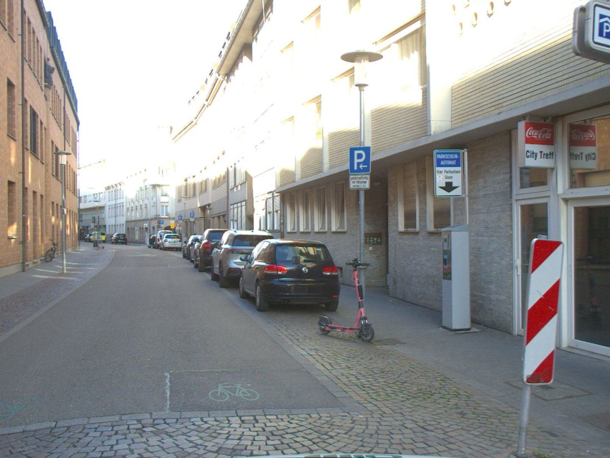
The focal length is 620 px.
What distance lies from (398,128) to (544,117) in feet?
16.9

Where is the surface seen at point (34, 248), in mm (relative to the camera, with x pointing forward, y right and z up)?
(29208, -12698, -885)

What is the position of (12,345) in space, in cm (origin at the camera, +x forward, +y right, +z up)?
(922, -432, -163)

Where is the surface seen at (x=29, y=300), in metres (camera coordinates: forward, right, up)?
(15.47, -6.82, -1.70)

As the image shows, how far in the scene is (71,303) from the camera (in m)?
14.4

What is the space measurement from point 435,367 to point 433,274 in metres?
5.10

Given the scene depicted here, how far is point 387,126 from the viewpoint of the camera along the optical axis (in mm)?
14000

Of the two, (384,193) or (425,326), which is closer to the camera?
(425,326)

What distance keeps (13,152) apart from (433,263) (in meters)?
18.8

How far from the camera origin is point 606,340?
7.96 m

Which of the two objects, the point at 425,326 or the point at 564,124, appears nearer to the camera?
the point at 564,124

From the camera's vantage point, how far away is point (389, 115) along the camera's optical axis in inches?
548

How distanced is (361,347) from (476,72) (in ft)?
15.8

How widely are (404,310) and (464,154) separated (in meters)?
3.82

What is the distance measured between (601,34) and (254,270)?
10424mm

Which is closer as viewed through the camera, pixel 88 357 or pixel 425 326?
pixel 88 357

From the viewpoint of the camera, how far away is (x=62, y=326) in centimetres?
1099

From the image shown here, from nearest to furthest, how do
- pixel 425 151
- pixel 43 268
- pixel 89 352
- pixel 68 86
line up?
pixel 89 352 → pixel 425 151 → pixel 43 268 → pixel 68 86

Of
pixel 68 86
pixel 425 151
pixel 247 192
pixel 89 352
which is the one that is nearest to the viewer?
pixel 89 352

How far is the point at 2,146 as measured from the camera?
22.7m

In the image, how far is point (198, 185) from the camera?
60.7 meters

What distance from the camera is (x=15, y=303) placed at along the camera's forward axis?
15057 mm

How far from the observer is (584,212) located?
325 inches
